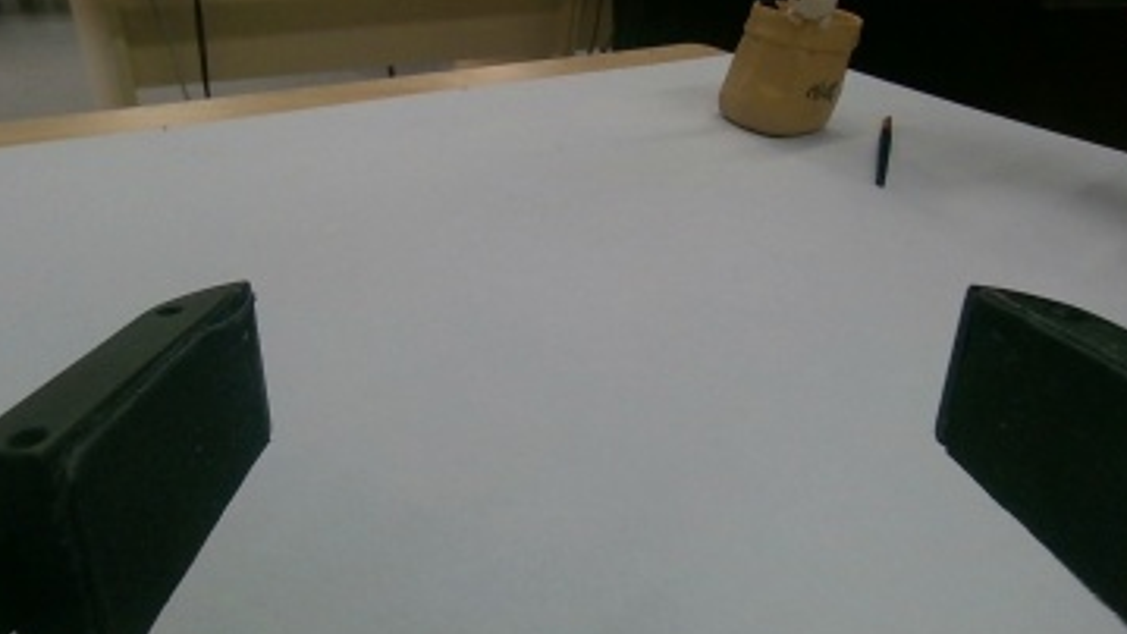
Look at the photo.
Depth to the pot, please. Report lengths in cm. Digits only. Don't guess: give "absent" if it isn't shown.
44.3
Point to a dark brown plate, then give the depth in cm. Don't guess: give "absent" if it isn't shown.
absent
